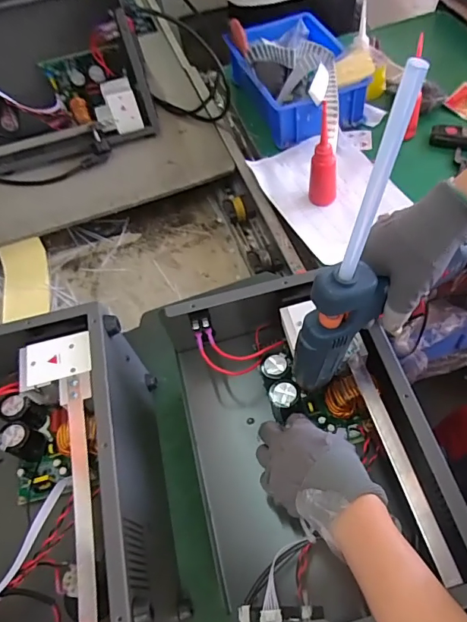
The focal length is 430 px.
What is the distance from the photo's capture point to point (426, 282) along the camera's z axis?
338 millimetres

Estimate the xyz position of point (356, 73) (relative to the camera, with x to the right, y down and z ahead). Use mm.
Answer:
(241, -435, 879)

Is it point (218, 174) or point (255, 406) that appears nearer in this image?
point (255, 406)

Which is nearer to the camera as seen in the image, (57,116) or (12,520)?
(12,520)

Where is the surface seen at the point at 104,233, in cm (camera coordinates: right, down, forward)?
(-26.5, -14.9, 99.6)

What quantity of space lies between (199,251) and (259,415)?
1.491 ft

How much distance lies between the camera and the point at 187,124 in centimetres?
105.1

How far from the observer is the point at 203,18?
1702mm

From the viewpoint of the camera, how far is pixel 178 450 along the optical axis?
58.6 centimetres

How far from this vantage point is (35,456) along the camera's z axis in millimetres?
495

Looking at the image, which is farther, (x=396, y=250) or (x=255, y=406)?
(x=255, y=406)

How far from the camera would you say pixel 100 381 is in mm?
464

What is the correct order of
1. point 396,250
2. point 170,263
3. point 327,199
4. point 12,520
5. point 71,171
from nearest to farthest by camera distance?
point 396,250 < point 12,520 < point 327,199 < point 170,263 < point 71,171

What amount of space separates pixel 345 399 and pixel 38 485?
0.338 metres

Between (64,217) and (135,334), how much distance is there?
0.348 m

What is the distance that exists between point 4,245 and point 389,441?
32.32 inches

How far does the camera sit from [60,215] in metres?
0.934

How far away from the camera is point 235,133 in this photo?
1.016 meters

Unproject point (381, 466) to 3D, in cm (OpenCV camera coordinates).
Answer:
(14.8, 15.7, 39.8)

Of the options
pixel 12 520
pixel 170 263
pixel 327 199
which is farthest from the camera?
pixel 170 263

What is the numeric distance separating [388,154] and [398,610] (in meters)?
0.296

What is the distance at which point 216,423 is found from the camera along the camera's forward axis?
1.804 feet

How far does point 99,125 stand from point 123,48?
0.485 feet
